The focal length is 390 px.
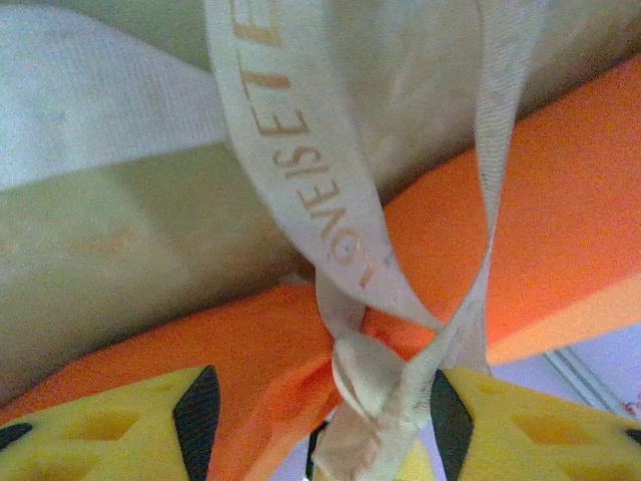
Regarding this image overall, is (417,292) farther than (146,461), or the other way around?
(417,292)

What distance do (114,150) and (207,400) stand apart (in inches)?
2.29

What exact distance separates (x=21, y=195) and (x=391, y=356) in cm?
10.6

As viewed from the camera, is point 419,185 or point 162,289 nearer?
point 162,289

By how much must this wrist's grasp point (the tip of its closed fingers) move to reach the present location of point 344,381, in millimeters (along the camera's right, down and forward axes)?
(6, 15, 31)

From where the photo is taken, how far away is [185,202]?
4.12 inches

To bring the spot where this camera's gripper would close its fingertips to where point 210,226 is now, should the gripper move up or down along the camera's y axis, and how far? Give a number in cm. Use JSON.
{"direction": "up", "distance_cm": 3.4}

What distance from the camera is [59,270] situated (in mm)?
99

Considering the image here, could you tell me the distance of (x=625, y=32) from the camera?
15.8 cm

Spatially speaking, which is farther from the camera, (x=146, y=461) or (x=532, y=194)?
(x=532, y=194)

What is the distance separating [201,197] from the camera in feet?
0.349

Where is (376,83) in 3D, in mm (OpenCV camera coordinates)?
(15, -43, 108)

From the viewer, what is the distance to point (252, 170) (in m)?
0.101

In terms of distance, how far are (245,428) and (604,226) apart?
130mm

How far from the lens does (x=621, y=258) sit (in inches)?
5.05

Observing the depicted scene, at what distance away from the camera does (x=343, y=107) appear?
10.1 centimetres

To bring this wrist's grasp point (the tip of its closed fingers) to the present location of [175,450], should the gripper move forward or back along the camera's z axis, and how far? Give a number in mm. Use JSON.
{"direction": "back", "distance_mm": 24}

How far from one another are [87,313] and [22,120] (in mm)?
66

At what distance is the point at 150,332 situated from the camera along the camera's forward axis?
0.136 meters

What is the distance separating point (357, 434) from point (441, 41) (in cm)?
13.0

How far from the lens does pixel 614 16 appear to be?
146 millimetres

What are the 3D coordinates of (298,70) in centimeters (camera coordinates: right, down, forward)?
(-0.5, -3.9, 8.9)

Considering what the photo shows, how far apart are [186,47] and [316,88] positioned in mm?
31

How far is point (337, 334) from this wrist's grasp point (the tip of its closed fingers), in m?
0.037

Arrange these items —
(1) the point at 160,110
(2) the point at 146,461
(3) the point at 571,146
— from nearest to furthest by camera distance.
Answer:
(2) the point at 146,461 < (1) the point at 160,110 < (3) the point at 571,146

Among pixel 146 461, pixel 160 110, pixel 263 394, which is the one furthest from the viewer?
pixel 263 394

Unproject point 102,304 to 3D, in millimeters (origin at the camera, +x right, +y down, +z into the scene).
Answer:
(-65, 19, 117)
